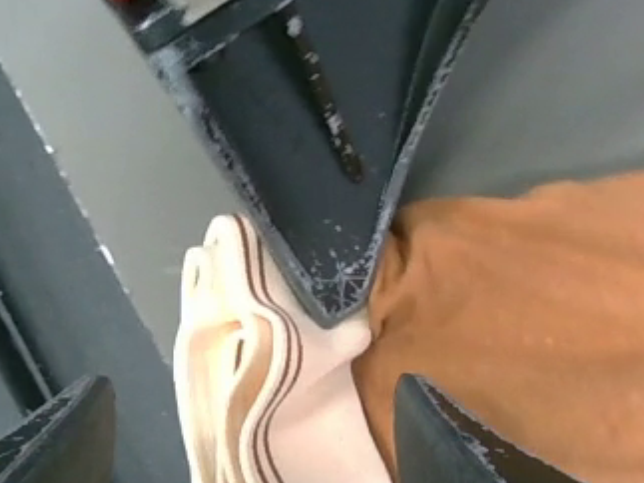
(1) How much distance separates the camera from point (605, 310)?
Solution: About 189 mm from the camera.
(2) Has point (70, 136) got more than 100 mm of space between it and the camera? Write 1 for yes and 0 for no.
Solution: 1
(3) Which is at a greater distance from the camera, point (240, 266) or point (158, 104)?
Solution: I'd go with point (158, 104).
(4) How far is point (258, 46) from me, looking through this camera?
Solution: That's 141 mm.
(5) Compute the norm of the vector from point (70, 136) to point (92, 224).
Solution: Around 25 mm.
